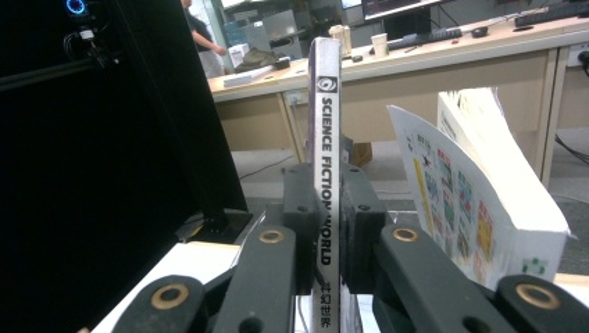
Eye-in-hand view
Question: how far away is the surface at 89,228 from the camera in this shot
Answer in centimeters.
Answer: 124.4 centimeters

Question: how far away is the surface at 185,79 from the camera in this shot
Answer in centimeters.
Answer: 135.4 centimeters

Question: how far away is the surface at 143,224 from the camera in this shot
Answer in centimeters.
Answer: 148.0 centimeters

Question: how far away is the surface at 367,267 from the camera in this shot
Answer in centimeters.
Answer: 8.0 centimeters

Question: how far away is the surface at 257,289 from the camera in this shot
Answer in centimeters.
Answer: 5.4 centimeters

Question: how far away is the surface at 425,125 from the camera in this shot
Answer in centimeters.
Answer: 22.5 centimeters

